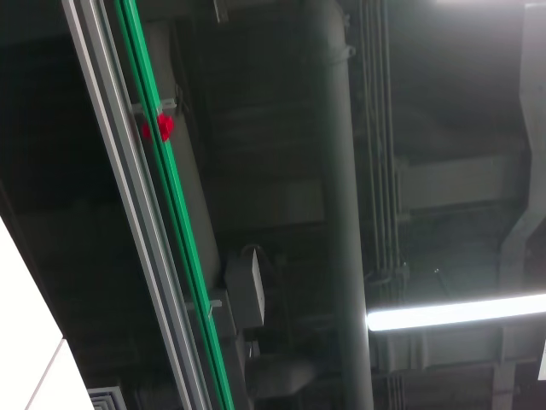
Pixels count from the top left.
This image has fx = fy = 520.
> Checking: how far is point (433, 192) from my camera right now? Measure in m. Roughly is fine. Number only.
2.7
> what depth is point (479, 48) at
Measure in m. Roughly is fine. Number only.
2.4
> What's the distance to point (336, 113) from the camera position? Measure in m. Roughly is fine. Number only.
2.2
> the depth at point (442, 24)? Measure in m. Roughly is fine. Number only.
2.4
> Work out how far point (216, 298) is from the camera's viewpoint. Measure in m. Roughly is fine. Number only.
2.5
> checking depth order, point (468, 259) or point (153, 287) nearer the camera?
point (153, 287)
